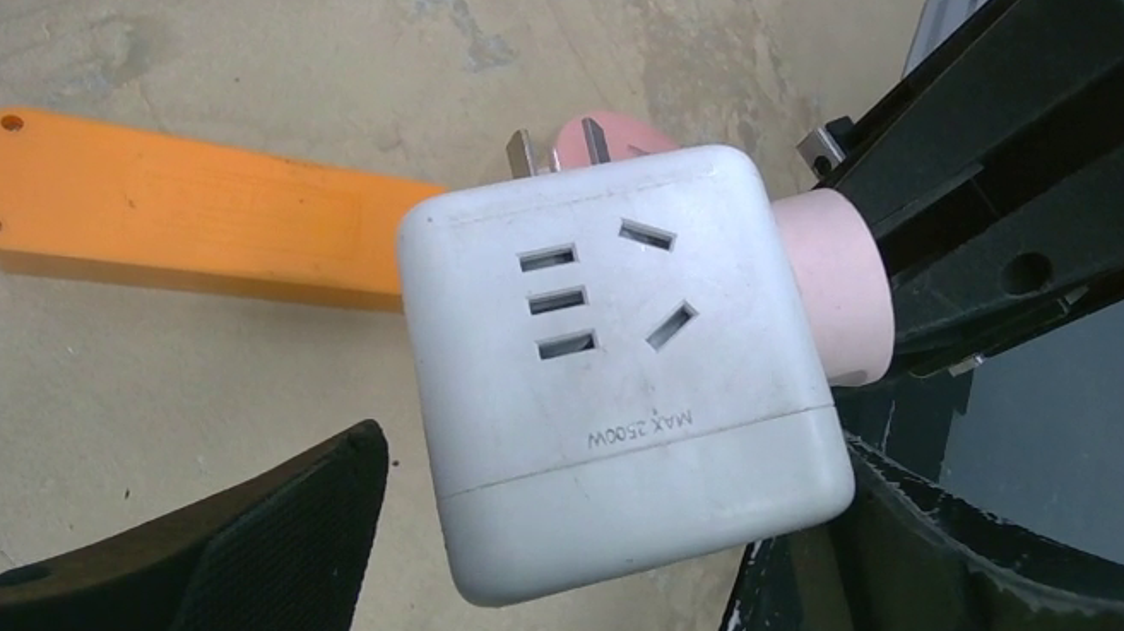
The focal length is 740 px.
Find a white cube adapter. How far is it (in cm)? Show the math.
Position in the image: (637, 445)
Endpoints: (564, 173), (662, 563)
Apparent size = sqrt((662 - 564)**2 + (563 - 173)**2) = 402 px
Real size ~ 5.4 cm
Distance from the camera = focal length * real size / apparent size = 740 * 5.4 / 402 = 9.9 cm
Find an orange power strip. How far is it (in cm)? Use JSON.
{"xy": [108, 204], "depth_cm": 24.6}
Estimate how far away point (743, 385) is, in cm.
9.7
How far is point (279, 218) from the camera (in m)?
0.273
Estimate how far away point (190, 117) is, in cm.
29.5
